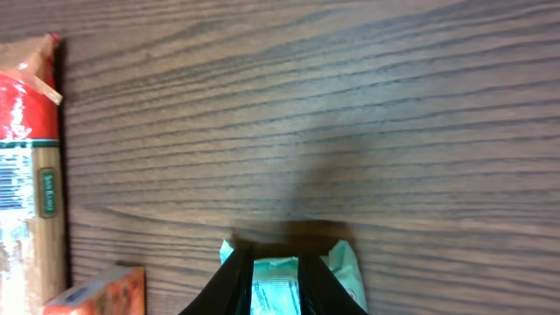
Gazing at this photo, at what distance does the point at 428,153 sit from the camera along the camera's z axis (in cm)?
15.4

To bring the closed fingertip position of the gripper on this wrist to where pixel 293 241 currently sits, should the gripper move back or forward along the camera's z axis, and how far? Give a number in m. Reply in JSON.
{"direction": "forward", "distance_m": 0.076}

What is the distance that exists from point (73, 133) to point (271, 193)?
0.147m

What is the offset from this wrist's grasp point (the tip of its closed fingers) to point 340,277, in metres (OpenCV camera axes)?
(0.032, 0.026, 0.048)

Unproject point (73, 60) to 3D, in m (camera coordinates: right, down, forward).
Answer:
(-0.142, -0.067, 0.196)

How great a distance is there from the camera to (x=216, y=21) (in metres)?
0.175

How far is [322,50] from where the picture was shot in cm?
16.3

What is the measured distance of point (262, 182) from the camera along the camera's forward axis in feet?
0.566

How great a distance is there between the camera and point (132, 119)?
18.8cm

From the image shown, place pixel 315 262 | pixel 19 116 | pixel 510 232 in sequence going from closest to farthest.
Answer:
pixel 315 262, pixel 510 232, pixel 19 116

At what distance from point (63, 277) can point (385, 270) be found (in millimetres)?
212

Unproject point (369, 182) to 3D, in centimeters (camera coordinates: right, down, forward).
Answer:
(5.2, 1.5, 16.1)

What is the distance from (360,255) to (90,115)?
0.654 feet

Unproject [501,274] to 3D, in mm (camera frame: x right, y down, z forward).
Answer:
(119, 63, 149)

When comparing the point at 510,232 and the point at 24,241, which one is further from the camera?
the point at 24,241

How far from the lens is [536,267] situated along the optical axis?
0.480ft

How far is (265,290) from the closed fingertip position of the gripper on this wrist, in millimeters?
54

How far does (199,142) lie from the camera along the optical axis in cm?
18.0

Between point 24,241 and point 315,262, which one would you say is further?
point 24,241

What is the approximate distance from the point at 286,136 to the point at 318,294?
0.115 meters

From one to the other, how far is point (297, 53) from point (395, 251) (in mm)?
127

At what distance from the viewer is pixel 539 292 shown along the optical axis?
0.146 m

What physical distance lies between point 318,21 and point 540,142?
13.3 centimetres

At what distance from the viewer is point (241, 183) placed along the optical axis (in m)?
0.175

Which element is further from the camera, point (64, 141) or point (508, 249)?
point (64, 141)

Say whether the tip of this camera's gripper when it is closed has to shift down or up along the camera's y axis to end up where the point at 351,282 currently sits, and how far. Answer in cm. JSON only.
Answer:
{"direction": "down", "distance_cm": 3.0}

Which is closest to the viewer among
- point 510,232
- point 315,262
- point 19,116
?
point 315,262
